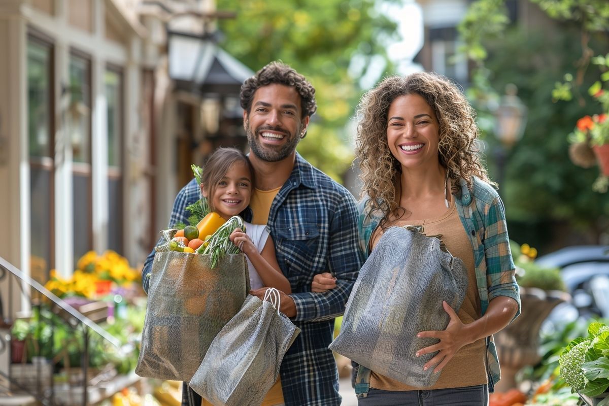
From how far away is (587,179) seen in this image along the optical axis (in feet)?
151

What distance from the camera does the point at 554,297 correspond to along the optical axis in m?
13.3

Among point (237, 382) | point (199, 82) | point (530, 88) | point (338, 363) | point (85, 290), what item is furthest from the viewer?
point (530, 88)

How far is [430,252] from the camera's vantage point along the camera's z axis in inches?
216

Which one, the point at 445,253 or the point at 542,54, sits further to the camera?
the point at 542,54

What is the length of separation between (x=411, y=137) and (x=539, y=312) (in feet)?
25.3

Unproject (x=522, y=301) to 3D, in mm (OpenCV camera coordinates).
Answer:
(1804, 815, 13159)

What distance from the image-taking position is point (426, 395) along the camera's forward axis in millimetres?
5726

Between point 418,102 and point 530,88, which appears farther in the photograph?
point 530,88

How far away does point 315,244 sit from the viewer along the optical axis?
6460mm

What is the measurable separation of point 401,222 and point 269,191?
84 centimetres

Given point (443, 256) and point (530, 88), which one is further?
point (530, 88)

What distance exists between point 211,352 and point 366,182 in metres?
1.11

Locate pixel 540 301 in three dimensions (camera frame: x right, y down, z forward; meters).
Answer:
(1.95, 0.81, 13.16)

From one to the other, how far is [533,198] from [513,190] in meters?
0.88

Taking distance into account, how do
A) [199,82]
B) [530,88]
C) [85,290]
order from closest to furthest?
[85,290] → [199,82] → [530,88]

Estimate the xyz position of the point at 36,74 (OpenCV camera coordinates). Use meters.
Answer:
(-2.43, -1.17, 14.44)

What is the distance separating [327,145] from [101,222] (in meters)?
25.9

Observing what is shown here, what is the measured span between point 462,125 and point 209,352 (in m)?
1.30

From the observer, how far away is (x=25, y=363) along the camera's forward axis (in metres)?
11.2

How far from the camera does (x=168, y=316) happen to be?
5.64 metres

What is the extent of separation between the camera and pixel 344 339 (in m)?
5.49

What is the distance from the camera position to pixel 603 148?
1054 centimetres
